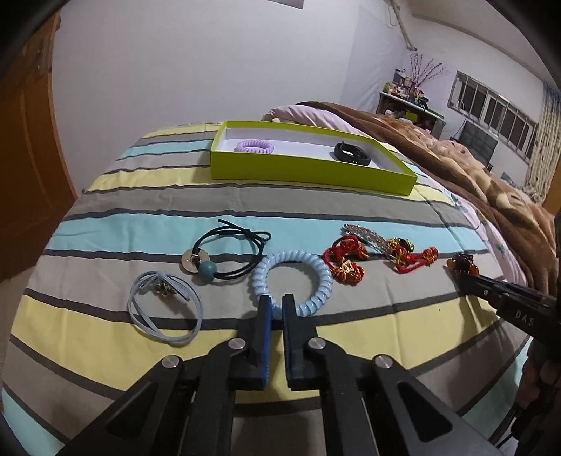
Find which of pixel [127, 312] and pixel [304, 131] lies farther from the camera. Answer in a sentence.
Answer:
As for pixel [127, 312] and pixel [304, 131], the farther away is pixel [304, 131].
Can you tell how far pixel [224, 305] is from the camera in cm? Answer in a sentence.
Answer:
From the lens, pixel [224, 305] is about 13.0 cm away.
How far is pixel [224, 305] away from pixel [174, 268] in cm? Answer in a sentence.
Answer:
As the crow flies, pixel [224, 305] to pixel [174, 268] is 4.9 cm.
